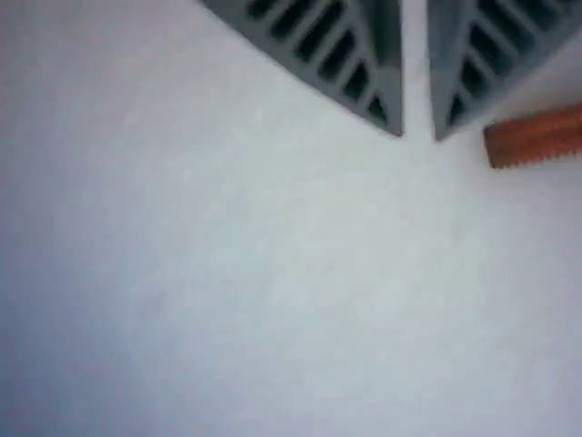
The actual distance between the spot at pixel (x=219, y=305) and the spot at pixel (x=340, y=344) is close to 5 centimetres.
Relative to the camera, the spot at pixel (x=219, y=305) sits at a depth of 18 centimetres.
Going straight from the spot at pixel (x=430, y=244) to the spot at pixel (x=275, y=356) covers 8 centimetres.
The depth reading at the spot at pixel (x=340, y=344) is 17 centimetres.
